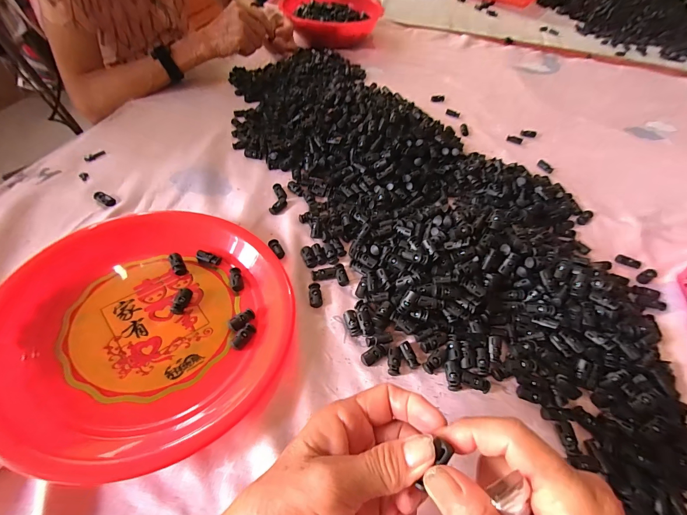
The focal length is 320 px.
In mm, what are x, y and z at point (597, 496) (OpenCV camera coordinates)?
(117, 110, 149)

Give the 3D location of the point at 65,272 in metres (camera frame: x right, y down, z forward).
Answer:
(-0.276, 0.015, 0.323)

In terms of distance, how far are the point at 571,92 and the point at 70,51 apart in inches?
37.92

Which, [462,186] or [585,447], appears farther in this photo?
[462,186]

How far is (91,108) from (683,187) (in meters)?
1.01

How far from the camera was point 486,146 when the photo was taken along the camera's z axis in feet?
1.87

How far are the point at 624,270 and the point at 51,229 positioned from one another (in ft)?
2.35

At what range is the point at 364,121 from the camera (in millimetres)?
486

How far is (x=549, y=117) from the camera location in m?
0.64

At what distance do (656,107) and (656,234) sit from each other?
425 mm

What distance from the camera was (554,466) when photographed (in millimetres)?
156

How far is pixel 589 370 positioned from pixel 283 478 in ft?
1.02

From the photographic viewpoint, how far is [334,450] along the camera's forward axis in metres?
0.19

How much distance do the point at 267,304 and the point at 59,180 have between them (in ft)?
1.13

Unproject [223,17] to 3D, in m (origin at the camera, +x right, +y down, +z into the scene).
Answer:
(-0.211, -0.421, 0.570)

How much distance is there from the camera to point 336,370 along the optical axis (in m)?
0.32

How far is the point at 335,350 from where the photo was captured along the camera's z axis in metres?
0.33

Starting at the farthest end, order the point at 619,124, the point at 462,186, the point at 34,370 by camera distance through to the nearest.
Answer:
the point at 619,124, the point at 462,186, the point at 34,370

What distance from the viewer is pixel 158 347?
1.009 feet

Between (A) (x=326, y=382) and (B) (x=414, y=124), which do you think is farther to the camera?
(B) (x=414, y=124)

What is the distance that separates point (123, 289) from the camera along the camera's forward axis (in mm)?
334

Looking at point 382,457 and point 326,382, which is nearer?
point 382,457

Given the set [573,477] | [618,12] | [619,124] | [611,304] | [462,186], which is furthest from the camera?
[618,12]
